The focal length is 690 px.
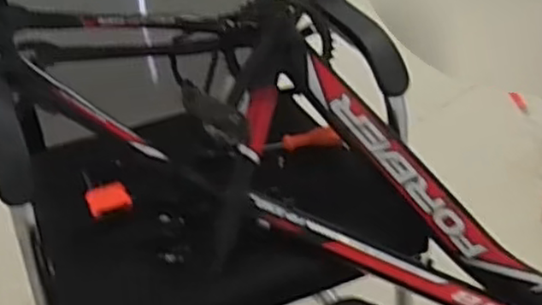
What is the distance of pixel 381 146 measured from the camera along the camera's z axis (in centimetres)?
87.7

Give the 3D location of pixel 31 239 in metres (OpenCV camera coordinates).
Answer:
(-0.273, 0.099, 0.766)

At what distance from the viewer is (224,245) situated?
2.809 ft

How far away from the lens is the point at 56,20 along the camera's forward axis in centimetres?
85.1

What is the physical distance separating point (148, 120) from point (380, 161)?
347 millimetres

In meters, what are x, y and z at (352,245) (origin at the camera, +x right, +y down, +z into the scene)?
(0.099, 0.115, 0.859)

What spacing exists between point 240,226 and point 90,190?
23.5cm

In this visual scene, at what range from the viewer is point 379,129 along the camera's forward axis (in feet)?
2.887

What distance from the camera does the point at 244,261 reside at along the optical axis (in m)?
0.853

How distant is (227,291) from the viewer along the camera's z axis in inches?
33.09

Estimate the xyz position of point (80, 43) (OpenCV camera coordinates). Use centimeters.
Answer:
(-27.5, -15.7, 97.4)

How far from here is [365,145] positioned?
0.874m

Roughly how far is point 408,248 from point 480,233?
118mm

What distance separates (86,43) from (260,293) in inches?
17.10

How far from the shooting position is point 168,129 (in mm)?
1019

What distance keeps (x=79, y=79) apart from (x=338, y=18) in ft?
1.254

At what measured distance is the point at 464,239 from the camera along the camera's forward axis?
86.3cm

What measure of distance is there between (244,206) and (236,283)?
3.75 inches
